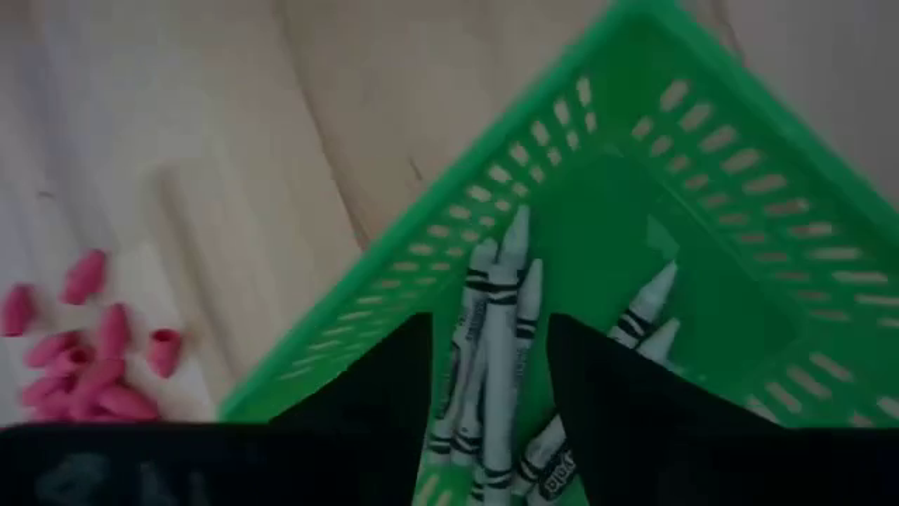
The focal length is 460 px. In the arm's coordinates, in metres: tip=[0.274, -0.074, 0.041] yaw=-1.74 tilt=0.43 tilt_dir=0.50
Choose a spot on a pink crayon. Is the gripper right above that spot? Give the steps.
Pink crayon: pixel (163, 352)
Spot straight below the gripper: (517, 314)
Gap right in the image ≈ -0.150 m
Gap up in the image ≈ -0.023 m
Image right, in the arm's axes = (cos(yaw), sin(yaw)) = (cos(-1.74), sin(-1.74)) = (-0.168, -0.986)
Image up, in the arm's axes = (-sin(yaw), cos(yaw)) = (0.986, -0.168)
Move = gap right * image right + gap up * image up = -0.150 * (-0.168, -0.986) + (-0.023) * (0.986, -0.168) = (0.003, 0.152) m
Goal = tip + move = (0.274, -0.074) + (0.003, 0.152) = (0.277, 0.078) m
Distance to move = sqrt(0.003^2 + 0.152^2) = 0.152 m
Lined up (within 0.02 m)? 0.152 >= 0.02, so no
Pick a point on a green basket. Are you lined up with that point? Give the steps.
Green basket: pixel (663, 166)
Spot straight below the gripper: (517, 314)
Gap right in the image ≈ 0.044 m
Gap up in the image ≈ 0.045 m
Image right, in the arm's axes = (cos(yaw), sin(yaw)) = (cos(-1.74), sin(-1.74)) = (-0.168, -0.986)
Image up, in the arm's axes = (-sin(yaw), cos(yaw)) = (0.986, -0.168)
Move = gap right * image right + gap up * image up = 0.044 * (-0.168, -0.986) + 0.045 * (0.986, -0.168) = (0.037, -0.051) m
Goal = tip + move = (0.274, -0.074) + (0.037, -0.051) = (0.311, -0.125) m
Distance to move = sqrt(0.037^2 + (-0.051)^2) = 0.063 m
Lined up (within 0.02 m)? 0.063 >= 0.02, so no
